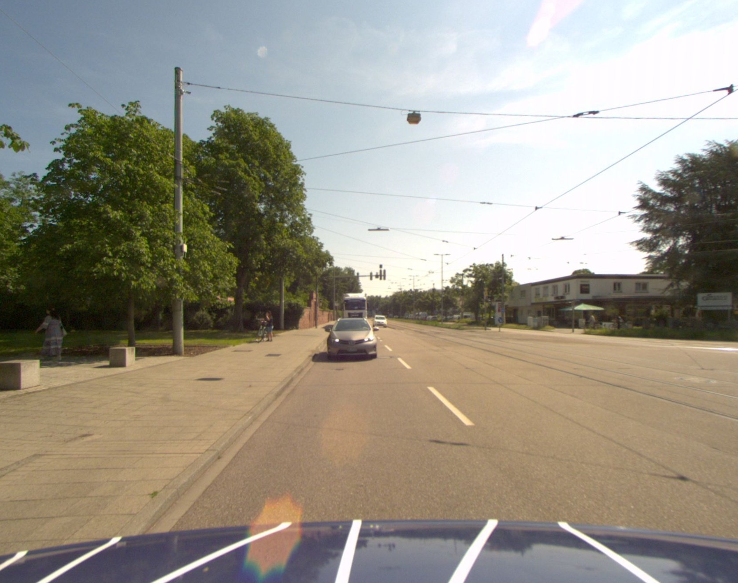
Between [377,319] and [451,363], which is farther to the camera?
[377,319]

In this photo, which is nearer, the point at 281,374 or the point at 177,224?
the point at 281,374

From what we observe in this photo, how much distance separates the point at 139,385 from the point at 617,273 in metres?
58.4

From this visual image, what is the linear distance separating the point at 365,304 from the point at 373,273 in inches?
174

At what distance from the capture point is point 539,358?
1537cm

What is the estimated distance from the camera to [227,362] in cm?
1287

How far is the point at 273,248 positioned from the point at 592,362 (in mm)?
17759

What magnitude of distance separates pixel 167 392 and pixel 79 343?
1302 centimetres

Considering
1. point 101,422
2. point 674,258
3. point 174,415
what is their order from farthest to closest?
point 674,258 → point 174,415 → point 101,422

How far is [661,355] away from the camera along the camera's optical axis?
16.8 meters

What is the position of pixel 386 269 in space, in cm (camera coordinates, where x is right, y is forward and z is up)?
(161, 4171, 217)

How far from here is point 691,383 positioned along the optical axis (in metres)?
9.96

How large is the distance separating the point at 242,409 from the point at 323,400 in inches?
64.7

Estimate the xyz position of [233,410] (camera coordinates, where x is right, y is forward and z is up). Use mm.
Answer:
(-2367, 6706, -2053)

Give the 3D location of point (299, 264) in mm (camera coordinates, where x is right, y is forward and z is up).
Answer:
(-4269, 24124, 1570)

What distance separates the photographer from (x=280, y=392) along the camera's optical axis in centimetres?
812

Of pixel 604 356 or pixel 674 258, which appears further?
pixel 674 258

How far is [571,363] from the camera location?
45.8 feet

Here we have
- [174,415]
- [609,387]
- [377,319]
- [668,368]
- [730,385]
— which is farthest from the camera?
[377,319]

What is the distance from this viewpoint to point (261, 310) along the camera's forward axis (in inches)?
1288

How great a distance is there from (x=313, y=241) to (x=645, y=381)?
1980 cm

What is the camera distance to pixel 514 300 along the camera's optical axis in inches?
2918

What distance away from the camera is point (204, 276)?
587 inches
